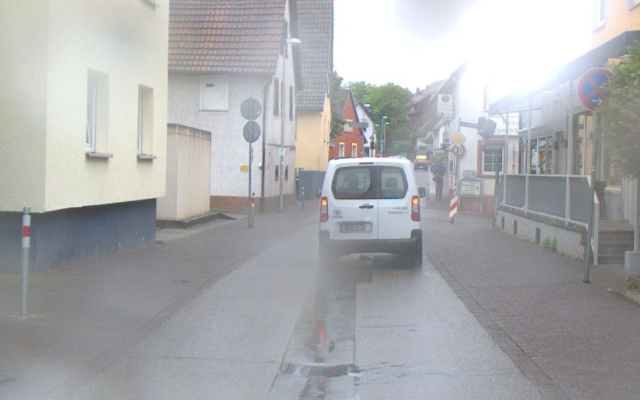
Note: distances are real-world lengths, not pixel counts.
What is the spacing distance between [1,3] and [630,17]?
12371 millimetres

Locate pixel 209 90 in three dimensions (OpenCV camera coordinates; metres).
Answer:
(-4.20, -4.00, 38.40)

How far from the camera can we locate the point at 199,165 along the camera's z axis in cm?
2980

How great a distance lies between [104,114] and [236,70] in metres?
21.6

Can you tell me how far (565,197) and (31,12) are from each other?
1082 centimetres

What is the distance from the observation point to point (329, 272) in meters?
16.3

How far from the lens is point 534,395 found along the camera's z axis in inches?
280

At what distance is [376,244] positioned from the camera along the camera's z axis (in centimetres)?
1627

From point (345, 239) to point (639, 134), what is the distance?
5.45 m

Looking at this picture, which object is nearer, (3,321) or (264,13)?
(3,321)

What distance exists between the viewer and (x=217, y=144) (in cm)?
3827

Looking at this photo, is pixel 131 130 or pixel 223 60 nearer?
pixel 131 130

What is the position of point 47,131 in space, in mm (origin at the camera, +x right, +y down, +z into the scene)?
(-3625, -873, 13530)

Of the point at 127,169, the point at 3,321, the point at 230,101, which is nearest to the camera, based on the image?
the point at 3,321

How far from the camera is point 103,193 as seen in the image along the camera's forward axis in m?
16.2

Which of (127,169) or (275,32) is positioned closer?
(127,169)

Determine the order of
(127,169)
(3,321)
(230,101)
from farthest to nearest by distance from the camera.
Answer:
(230,101) > (127,169) > (3,321)

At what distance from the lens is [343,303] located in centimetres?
1645

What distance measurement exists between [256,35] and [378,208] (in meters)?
23.6

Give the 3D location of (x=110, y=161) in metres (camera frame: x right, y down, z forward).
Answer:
(-3.39, -0.59, 16.45)

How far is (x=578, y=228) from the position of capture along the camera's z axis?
17.6m

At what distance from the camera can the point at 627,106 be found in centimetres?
1291

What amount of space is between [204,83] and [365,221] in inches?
912
